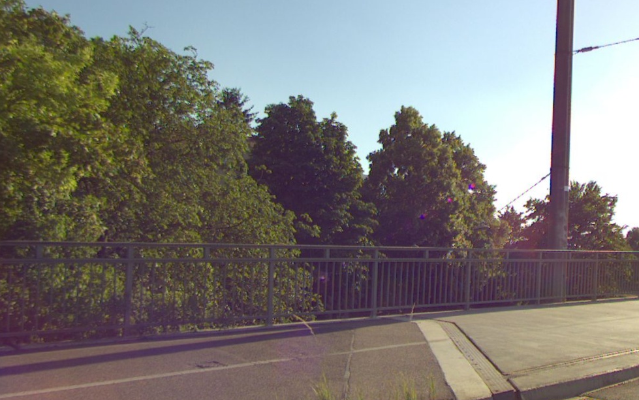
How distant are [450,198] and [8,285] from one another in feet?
123

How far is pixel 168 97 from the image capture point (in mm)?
14576

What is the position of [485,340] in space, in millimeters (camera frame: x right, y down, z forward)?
(2312, 1870, 8765)

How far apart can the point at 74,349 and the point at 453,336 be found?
4967 millimetres

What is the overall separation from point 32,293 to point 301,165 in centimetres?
2688

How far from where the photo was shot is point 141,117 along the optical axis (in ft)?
52.4

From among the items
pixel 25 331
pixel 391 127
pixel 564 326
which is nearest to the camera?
pixel 25 331

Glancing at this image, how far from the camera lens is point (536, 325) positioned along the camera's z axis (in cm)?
1042

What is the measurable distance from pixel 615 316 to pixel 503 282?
7.59 feet

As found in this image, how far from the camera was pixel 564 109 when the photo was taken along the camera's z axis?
15154 millimetres

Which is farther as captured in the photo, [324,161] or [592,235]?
[592,235]

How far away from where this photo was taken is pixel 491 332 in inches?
370

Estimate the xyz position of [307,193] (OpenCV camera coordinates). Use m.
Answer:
(-0.66, -0.33, 38.51)

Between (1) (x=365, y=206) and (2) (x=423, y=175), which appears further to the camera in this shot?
(2) (x=423, y=175)

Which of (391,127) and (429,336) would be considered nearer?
(429,336)

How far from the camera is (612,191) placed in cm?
5562

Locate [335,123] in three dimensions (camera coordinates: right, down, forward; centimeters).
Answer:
(103, -433, 3869)

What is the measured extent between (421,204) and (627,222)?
22366 millimetres

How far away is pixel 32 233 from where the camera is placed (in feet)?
27.1

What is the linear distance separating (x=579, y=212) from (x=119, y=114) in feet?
147

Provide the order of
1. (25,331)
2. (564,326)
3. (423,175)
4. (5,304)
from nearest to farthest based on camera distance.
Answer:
(25,331) → (5,304) → (564,326) → (423,175)

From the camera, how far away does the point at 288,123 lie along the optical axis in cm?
3796

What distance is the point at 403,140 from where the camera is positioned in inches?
1733
